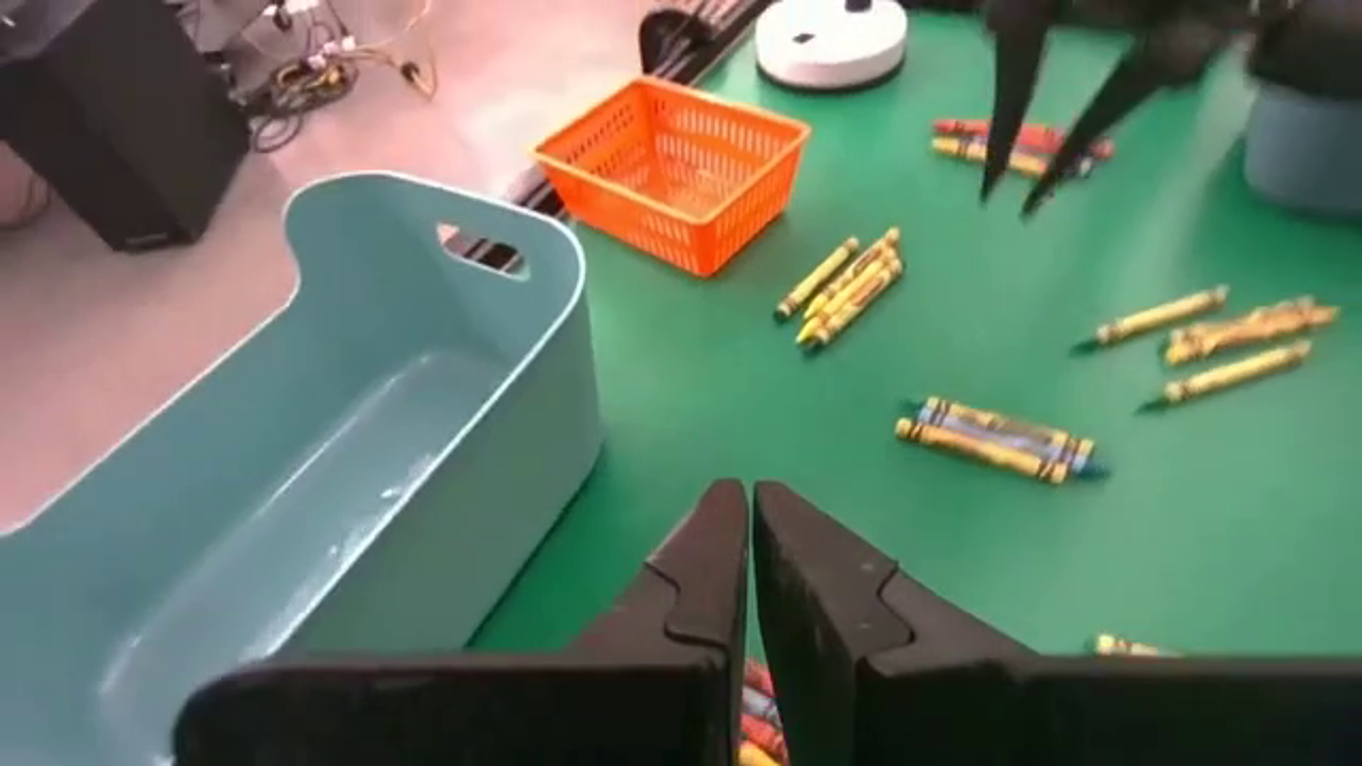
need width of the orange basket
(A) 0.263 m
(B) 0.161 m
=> B
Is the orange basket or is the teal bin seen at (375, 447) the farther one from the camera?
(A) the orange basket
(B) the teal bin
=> A
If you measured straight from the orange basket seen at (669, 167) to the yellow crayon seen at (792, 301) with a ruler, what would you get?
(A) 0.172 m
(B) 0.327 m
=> A
